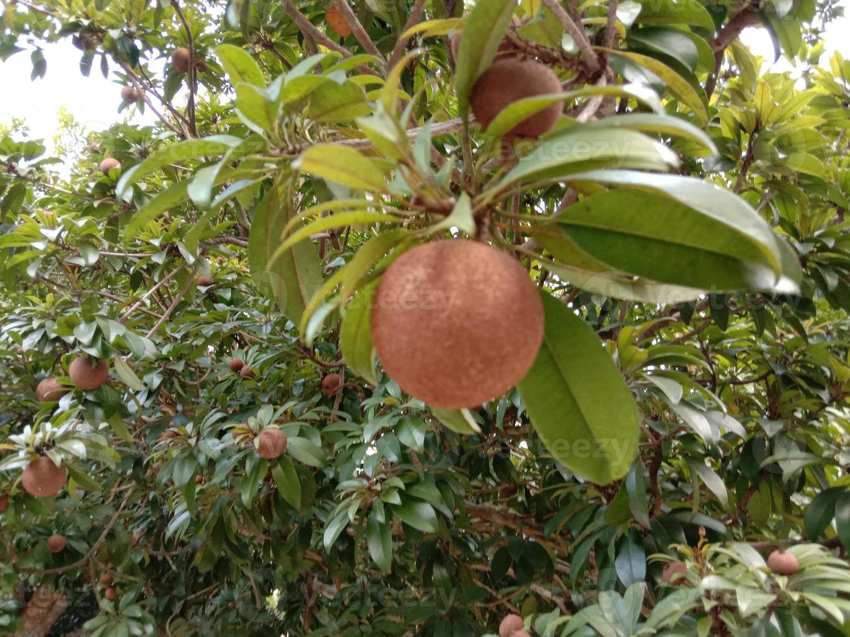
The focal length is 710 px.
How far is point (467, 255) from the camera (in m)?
0.261
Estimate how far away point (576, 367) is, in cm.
30.9
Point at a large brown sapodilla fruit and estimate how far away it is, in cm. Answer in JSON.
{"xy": [456, 323], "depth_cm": 25.2}
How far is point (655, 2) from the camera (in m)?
0.432
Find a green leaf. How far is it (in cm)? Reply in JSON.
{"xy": [580, 399], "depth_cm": 31.1}
